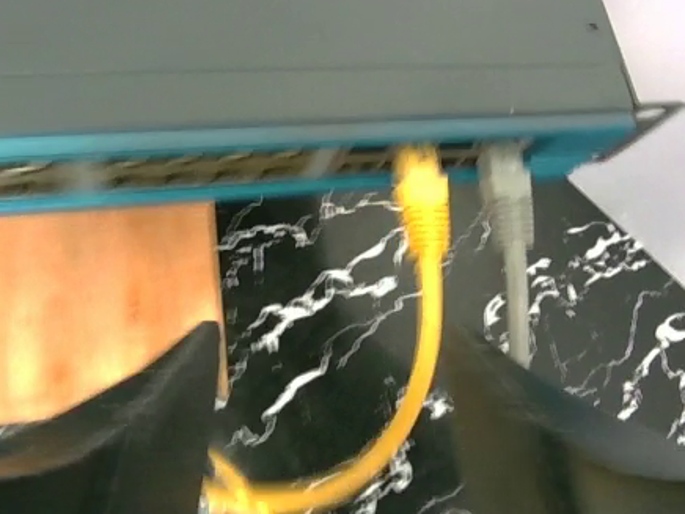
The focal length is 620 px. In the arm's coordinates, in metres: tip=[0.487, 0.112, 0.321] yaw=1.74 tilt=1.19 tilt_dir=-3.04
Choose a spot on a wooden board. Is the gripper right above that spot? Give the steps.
Wooden board: pixel (14, 316)
Spot straight below the gripper: (263, 416)
Offset right in the image ≈ -0.172 m
Offset up in the image ≈ 0.063 m
Image right, in the arm's axes = (cos(yaw), sin(yaw)) = (cos(1.74), sin(1.74)) = (-0.168, 0.986)
Image up, in the arm's axes = (-sin(yaw), cos(yaw)) = (-0.986, -0.168)
Move = offset right × image right + offset up × image up = -0.172 × (-0.168, 0.986) + 0.063 × (-0.986, -0.168) = (-0.033, -0.180) m
New position = tip + move = (0.487, 0.112) + (-0.033, -0.180) = (0.454, -0.068) m
Length of the move = √((-0.033)² + (-0.180)²) = 0.183 m
Lined up (within 0.02 m)? 0.183 ≥ 0.02, so no
